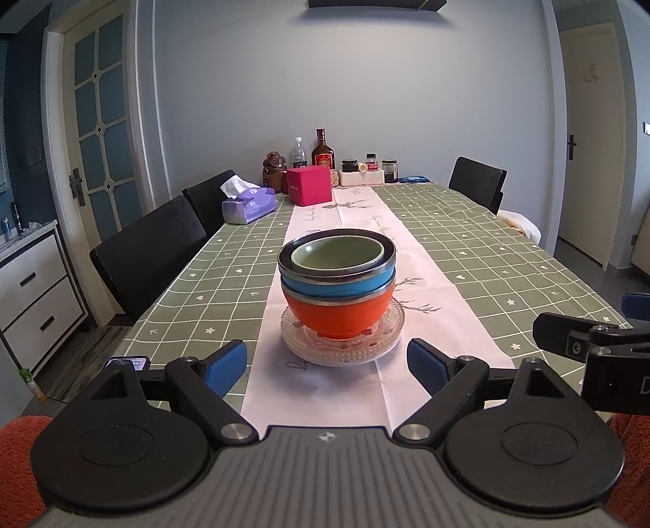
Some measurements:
In this photo, of the point at [412, 354] and the point at [346, 130], the more distant one is the point at [346, 130].
From where the picture was taken, the point at [144, 385] is about 3.4 inches away.
The point at [544, 354] is at a depth of 11.1 inches.
The distance from the camera to the point at [204, 51] is 40.9 inches.
The camera is separated from the point at [513, 68] by 41.3 inches.
The depth at the point at [211, 101] is 45.4 inches.
